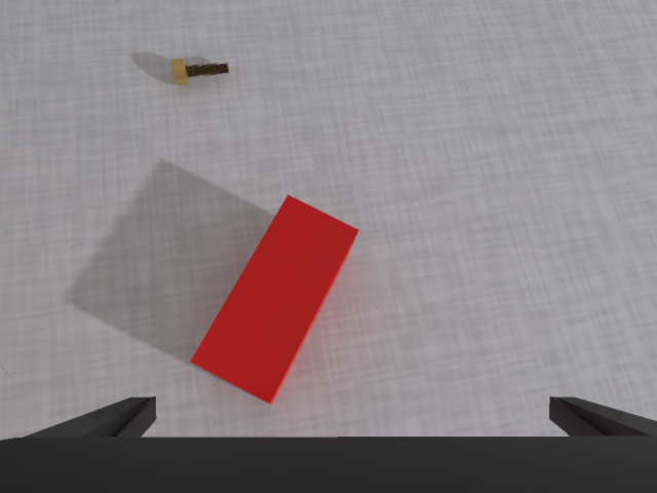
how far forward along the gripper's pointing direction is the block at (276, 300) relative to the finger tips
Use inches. Around 3.7 in to go.
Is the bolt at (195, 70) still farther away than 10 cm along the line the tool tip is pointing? Yes.
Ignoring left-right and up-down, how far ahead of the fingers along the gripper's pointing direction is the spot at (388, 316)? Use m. 0.133 m.
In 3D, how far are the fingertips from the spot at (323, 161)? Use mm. The fingertips are 187 mm from the spot at (323, 161).
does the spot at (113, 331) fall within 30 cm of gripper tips Yes.
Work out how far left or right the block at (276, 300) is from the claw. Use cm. 2.9 cm left or so.
